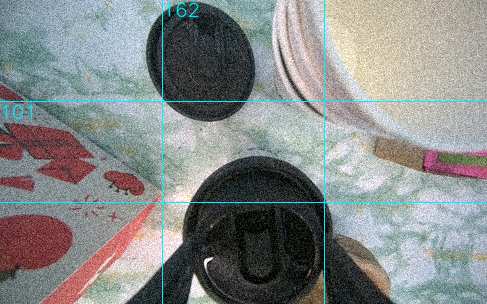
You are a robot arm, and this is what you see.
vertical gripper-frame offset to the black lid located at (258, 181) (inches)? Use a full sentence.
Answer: In the end effector frame, the vertical misalignment between the approach axis and the black lid located at (258, 181) is 1.3 inches up.
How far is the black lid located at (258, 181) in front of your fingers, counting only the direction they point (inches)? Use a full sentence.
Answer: Depth-wise, along the approach, the black lid located at (258, 181) lies in front of the fingers by 0.4 inches.
